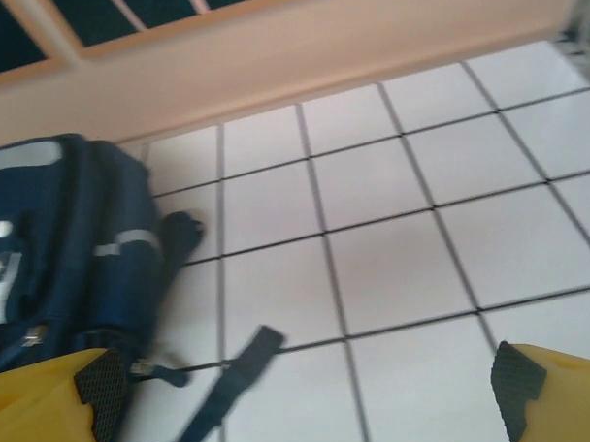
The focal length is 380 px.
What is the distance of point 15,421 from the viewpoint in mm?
62

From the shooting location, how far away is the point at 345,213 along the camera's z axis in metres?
0.358

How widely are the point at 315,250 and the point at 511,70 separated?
1.006ft

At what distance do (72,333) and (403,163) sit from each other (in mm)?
314

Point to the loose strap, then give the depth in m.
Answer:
[231,368], 0.295 m

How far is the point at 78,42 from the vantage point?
0.426 metres

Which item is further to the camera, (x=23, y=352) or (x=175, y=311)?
(x=175, y=311)

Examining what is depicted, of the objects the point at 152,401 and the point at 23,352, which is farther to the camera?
the point at 152,401

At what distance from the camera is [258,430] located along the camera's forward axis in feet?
0.872

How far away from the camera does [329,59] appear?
1.547 feet

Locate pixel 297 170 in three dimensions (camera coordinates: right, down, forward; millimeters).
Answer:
(3, -53, 405)

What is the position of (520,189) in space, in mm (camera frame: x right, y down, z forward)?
(198, -28, 333)

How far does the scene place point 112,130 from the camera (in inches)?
20.01

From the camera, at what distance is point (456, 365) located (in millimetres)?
262

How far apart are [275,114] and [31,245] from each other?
0.954 feet

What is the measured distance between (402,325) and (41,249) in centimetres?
27.8

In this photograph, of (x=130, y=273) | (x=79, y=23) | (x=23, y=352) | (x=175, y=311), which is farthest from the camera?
(x=79, y=23)

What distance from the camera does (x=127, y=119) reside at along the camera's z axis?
0.500 meters
